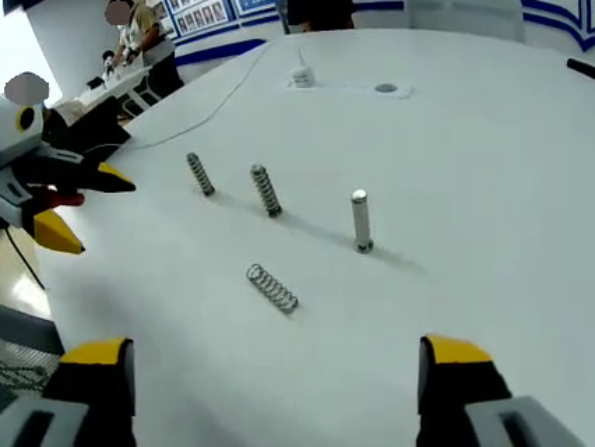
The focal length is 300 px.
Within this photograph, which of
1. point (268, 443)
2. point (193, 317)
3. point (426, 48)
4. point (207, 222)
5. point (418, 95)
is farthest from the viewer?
point (426, 48)

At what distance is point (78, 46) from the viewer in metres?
2.853

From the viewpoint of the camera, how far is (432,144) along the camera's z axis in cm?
32.0

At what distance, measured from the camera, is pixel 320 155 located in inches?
13.96

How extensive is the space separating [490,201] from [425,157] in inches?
3.79

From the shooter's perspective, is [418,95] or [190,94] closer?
[418,95]

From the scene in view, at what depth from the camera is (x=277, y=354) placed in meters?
0.194

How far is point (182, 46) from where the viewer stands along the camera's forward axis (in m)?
3.093

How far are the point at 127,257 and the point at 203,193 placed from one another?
12.3cm

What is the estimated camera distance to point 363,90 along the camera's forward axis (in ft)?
1.550

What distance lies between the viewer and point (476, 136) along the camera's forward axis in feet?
1.024

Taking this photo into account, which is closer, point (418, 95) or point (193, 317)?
point (193, 317)

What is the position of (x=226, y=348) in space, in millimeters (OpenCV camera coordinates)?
(-52, 95, 204)

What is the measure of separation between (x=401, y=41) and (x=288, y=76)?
37.4cm

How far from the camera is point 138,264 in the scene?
290 mm

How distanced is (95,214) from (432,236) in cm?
47.1

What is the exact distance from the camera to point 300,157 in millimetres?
361

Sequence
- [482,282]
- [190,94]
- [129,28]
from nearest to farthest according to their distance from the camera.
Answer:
1. [482,282]
2. [190,94]
3. [129,28]

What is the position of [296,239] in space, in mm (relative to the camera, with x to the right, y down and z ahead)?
(-1, 15, 267)

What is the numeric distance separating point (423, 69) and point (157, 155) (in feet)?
1.813

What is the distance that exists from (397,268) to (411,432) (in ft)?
0.410

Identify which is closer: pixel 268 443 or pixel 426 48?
pixel 268 443

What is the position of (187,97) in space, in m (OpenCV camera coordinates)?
(-0.300, -0.347, 0.717)
